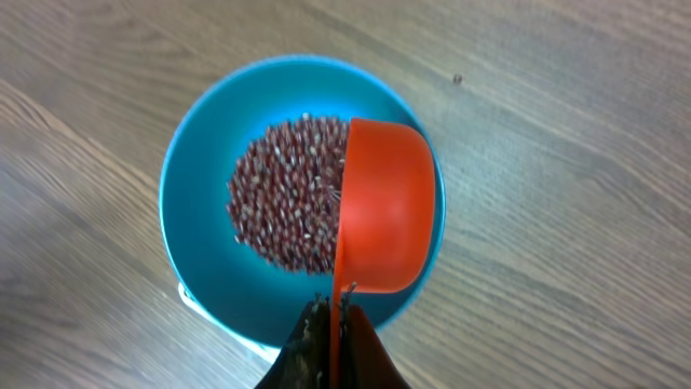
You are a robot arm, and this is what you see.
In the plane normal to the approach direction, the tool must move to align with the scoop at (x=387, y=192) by 13 millimeters to the right and 29 millimeters up.
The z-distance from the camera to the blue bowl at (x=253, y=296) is 235 millimeters.
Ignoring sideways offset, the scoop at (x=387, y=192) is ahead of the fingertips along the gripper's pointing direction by 21 millimeters.
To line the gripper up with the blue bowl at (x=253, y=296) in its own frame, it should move 61 millimeters to the left and 90 millimeters down.
